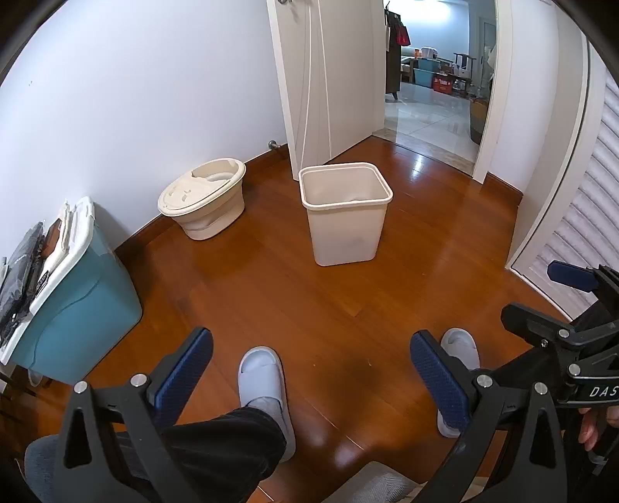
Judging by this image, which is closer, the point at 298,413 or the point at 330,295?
the point at 298,413

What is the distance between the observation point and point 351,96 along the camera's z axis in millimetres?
1039

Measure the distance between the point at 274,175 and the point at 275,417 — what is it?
1.059m

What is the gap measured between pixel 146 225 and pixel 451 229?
1.300m

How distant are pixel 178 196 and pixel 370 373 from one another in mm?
858

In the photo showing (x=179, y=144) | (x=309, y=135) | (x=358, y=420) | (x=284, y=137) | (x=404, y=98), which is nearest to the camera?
(x=358, y=420)

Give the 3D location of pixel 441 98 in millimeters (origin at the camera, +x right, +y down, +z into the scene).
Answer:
(2067, -2564, 2608)

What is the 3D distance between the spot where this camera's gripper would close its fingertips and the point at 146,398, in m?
0.092

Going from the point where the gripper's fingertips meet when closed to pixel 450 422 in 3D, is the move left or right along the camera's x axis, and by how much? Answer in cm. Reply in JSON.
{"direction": "right", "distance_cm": 5.3}

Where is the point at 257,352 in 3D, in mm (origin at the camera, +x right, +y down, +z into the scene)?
(-127, 223, 553)

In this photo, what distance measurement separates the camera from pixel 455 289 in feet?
2.148

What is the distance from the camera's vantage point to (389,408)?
0.471 m

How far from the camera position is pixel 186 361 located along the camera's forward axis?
8.4 centimetres

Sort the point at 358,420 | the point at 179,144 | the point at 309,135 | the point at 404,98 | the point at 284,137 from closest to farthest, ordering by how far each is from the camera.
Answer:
the point at 358,420, the point at 179,144, the point at 309,135, the point at 284,137, the point at 404,98

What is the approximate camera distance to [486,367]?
48.2 cm

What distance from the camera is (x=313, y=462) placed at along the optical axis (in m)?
0.403

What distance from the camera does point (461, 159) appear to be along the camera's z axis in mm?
1209

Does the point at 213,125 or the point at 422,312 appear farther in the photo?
the point at 213,125

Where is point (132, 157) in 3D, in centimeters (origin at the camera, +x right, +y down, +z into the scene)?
(-69.0, -41.2, 67.0)

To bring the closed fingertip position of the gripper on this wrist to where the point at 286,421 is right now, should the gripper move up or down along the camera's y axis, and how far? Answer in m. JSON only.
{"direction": "down", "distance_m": 0.321}

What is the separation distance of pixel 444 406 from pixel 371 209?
21.81 inches

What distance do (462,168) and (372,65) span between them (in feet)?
2.708

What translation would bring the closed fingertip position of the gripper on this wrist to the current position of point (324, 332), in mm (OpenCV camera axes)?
(43, 152, 486)

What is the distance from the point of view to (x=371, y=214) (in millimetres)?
595

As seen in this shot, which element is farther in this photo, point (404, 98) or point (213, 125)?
point (404, 98)

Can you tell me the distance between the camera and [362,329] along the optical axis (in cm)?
61.1

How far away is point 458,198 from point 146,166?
138.9cm
